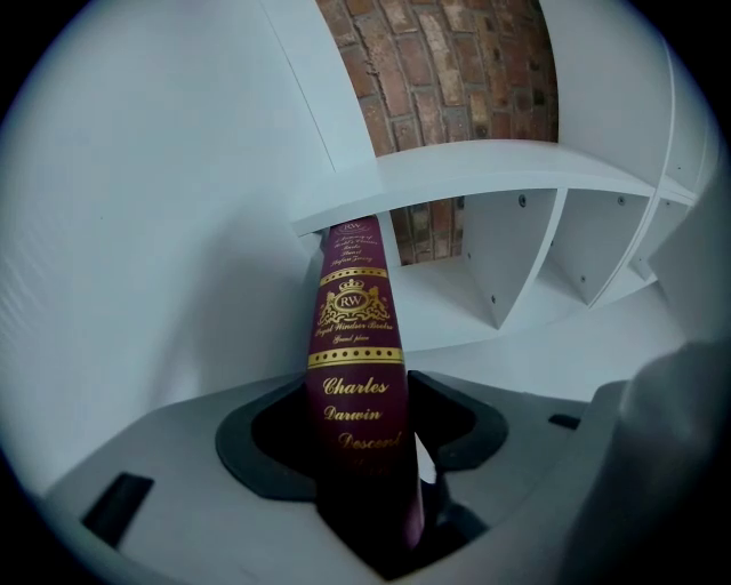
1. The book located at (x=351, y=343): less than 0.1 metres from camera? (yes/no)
yes
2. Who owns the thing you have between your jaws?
Can't tell from the photo.
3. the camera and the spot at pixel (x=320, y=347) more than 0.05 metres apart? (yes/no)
yes
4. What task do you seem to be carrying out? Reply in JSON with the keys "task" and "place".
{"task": "moving a book", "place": "white shelving unit"}
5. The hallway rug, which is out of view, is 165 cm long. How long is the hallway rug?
The hallway rug is 165 cm long.
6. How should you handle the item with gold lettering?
Hold it firmly but gently by its sides so that the cover and gold print don't get scratched.
